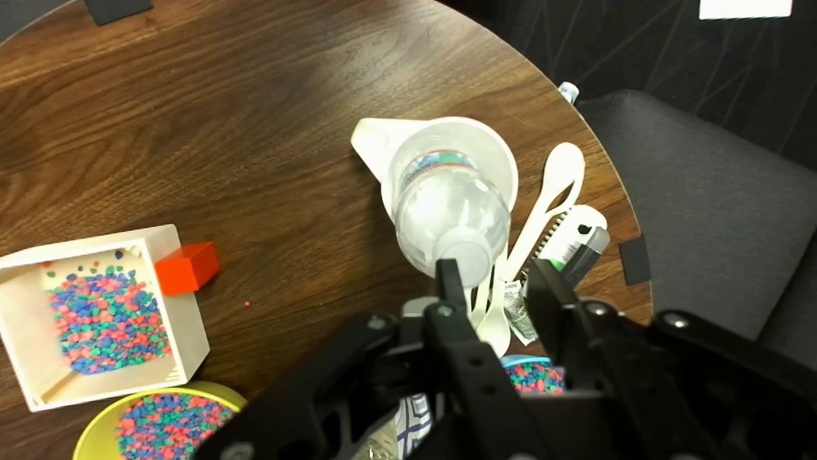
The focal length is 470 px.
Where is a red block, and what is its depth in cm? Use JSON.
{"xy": [188, 267], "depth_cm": 38.9}
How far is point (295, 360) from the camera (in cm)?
48.2
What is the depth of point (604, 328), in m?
0.12
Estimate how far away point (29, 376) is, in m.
0.40
